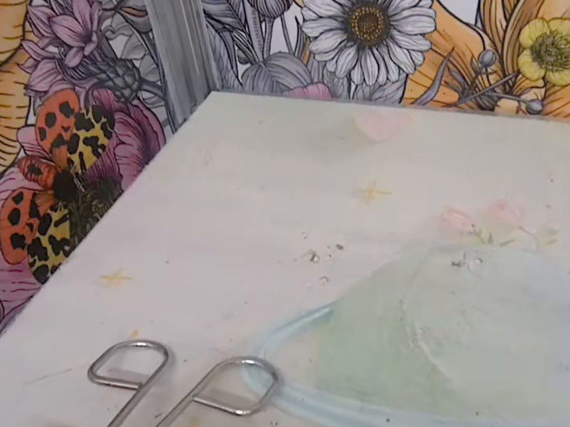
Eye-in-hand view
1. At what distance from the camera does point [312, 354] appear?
31.4 cm
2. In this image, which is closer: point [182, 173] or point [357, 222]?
point [357, 222]
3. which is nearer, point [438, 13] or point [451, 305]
point [451, 305]
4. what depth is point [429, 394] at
28.3 cm
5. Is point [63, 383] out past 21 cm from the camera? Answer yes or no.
yes
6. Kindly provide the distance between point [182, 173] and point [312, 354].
21.9 cm
